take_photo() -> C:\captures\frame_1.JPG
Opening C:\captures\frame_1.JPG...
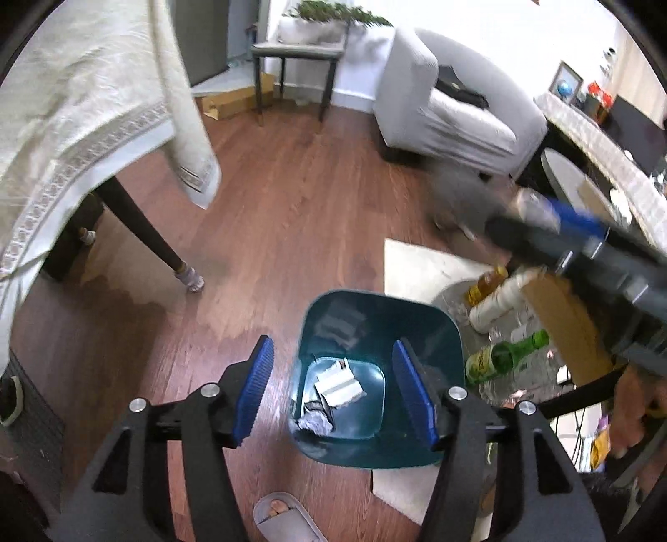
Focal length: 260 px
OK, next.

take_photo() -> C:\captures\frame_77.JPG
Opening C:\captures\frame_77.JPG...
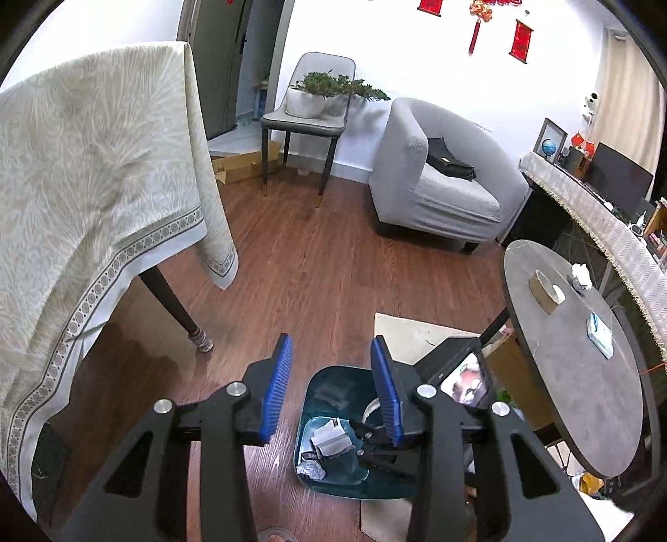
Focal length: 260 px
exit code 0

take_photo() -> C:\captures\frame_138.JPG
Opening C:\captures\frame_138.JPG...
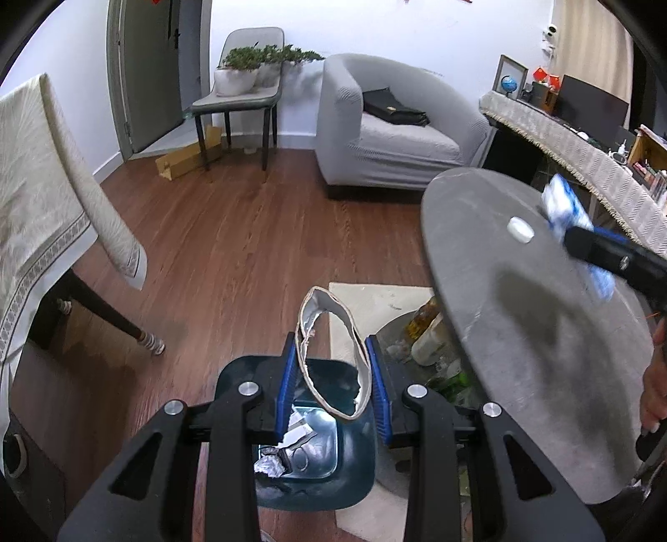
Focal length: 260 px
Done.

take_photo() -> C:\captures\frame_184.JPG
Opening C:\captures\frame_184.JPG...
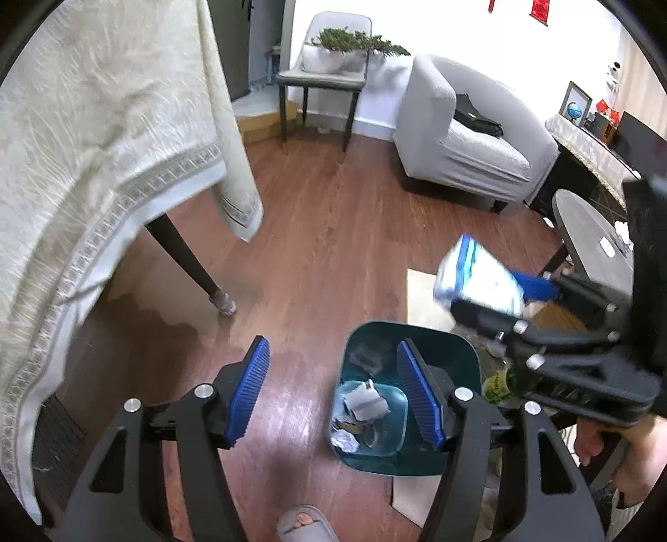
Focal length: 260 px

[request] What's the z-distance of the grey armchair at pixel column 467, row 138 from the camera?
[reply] Roughly 31.8 inches.
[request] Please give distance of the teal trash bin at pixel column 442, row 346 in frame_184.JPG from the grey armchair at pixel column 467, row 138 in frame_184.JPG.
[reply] My estimate is 34.0 inches.
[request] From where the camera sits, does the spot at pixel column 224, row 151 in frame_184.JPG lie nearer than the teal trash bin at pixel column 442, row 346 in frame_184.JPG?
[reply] yep
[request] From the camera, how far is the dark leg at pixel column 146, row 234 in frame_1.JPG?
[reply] Approximately 15.0 inches.
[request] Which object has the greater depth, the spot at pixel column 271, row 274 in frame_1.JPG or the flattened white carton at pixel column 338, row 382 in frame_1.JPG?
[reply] The spot at pixel column 271, row 274 in frame_1.JPG, it's more distant.
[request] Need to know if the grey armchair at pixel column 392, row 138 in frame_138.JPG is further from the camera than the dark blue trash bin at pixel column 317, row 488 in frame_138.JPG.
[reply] yep
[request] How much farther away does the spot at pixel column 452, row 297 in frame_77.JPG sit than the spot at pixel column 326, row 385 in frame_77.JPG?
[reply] I'd say 22.1 inches.
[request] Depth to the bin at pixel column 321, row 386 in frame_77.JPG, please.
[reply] Maybe 17.8 inches.
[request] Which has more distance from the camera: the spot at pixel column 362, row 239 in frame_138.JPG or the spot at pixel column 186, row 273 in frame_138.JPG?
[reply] Looks like the spot at pixel column 362, row 239 in frame_138.JPG.
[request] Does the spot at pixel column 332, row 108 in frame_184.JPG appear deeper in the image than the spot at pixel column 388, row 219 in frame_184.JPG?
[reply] yep
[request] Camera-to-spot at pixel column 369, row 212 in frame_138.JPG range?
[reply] 43.0 inches or so.
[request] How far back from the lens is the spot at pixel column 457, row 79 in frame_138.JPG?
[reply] Roughly 42.5 inches.
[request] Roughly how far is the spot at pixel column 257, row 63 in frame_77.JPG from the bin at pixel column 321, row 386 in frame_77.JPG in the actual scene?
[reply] Estimated: 128.1 inches.
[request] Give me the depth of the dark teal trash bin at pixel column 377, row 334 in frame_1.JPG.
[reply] About 17.8 inches from the camera.
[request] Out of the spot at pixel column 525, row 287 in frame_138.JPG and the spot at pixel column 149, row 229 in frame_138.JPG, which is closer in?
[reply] The nearer one is the spot at pixel column 525, row 287 in frame_138.JPG.
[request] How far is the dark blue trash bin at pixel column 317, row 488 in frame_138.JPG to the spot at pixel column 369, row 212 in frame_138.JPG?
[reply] They're about 40.3 inches apart.
